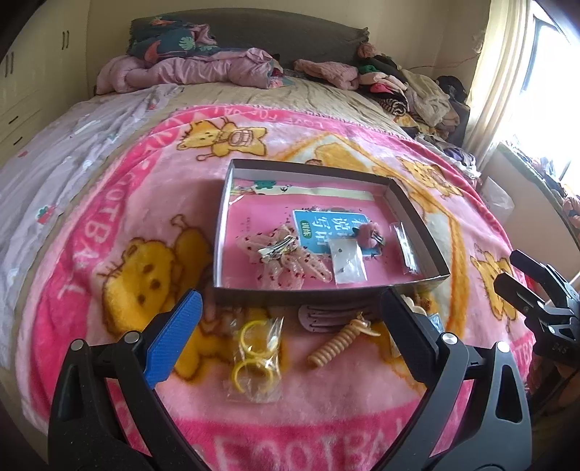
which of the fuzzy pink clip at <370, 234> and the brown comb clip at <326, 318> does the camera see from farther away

the fuzzy pink clip

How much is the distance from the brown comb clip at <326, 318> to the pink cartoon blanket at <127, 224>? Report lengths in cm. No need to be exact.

around 29 centimeters

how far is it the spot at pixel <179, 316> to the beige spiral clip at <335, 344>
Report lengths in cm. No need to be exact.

around 16 centimeters

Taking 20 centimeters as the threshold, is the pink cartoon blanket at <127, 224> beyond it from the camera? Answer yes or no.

yes

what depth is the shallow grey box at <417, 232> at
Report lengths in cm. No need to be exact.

around 33 centimeters

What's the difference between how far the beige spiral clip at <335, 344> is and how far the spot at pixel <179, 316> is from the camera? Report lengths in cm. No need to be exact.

around 11 centimeters

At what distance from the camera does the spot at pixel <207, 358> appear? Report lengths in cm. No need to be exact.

around 17 centimeters

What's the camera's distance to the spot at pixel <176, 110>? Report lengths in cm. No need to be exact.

around 63 centimeters

